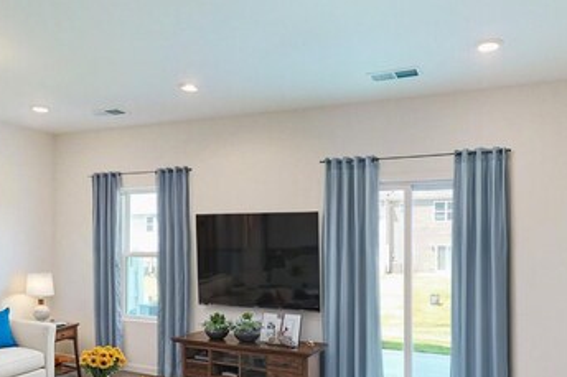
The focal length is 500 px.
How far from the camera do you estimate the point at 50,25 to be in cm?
320

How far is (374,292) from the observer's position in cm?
437

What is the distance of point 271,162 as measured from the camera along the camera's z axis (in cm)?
504

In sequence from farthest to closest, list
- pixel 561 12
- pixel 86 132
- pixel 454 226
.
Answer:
pixel 86 132 → pixel 454 226 → pixel 561 12

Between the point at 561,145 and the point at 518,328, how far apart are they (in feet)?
4.95

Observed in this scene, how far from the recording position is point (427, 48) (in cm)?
338

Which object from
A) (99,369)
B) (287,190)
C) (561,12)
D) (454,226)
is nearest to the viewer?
(561,12)

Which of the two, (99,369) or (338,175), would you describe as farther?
(338,175)

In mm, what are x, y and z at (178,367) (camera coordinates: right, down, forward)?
(-1099, 1911, 5208)

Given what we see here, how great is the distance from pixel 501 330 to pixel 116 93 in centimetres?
382

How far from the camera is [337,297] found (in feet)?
14.8

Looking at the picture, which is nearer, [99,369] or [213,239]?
[99,369]

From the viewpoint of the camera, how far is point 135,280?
584cm

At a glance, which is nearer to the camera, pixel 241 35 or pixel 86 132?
pixel 241 35

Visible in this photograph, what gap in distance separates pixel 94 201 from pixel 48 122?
96cm

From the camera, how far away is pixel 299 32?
3.19 meters

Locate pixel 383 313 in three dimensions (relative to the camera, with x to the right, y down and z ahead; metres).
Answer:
(0.93, 1.17, 4.48)

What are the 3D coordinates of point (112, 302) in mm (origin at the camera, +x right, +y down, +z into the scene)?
(-1918, 1306, 5705)

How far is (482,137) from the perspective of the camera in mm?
4150

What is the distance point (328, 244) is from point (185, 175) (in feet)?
5.92

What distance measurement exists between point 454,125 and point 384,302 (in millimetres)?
1682

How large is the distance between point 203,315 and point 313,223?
1618 millimetres

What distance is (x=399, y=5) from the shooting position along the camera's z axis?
9.22 ft
